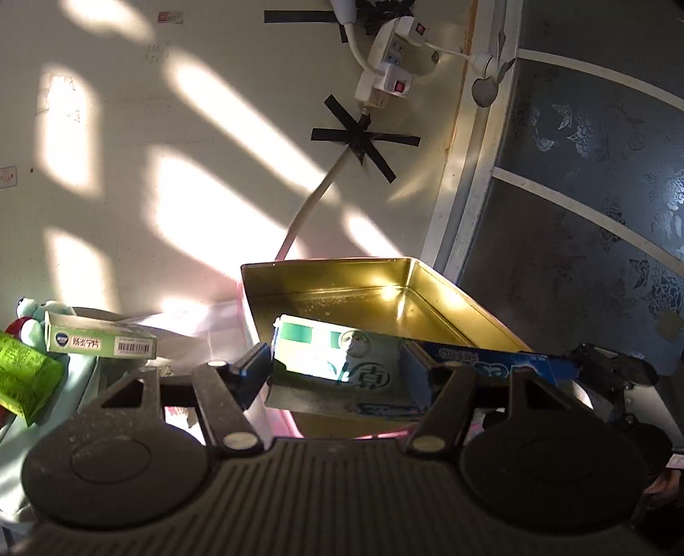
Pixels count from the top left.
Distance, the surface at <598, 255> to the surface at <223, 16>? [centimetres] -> It comes to 69.4 cm.
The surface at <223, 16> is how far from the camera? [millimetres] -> Around 272 mm.
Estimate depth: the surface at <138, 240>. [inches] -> Approximately 13.9 in.
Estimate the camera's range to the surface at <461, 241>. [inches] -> Looks like 26.7 in.
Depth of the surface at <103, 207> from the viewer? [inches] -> I'd estimate 12.0 in.
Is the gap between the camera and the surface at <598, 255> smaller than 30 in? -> yes
